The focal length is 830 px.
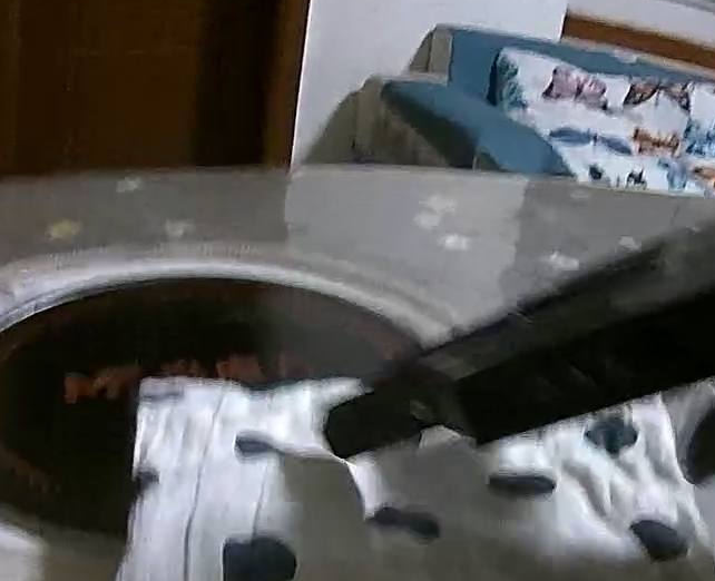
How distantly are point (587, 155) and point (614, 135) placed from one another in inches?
6.39

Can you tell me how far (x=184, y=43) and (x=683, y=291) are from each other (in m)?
2.41

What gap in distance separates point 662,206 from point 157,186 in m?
0.45

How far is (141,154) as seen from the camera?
8.066 ft

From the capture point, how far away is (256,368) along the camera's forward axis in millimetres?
370

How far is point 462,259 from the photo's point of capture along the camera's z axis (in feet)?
1.71

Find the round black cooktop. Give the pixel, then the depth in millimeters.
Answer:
(56, 431), 311 millimeters

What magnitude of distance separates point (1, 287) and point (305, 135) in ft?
6.50

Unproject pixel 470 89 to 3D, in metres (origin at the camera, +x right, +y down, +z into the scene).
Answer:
(0.296, -0.567, 2.249)

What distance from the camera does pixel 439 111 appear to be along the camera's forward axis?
1788mm

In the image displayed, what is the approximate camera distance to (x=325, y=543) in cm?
20.1

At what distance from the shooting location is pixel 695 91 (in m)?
2.33

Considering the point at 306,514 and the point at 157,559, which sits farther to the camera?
the point at 306,514

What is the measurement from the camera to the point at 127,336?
1.276ft

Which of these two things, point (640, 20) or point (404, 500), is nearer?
point (404, 500)

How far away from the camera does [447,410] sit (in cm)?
19.0

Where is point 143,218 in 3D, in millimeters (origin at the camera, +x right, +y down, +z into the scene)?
(-143, -52, 545)

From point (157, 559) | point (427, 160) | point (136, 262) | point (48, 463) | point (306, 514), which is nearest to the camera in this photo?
point (157, 559)
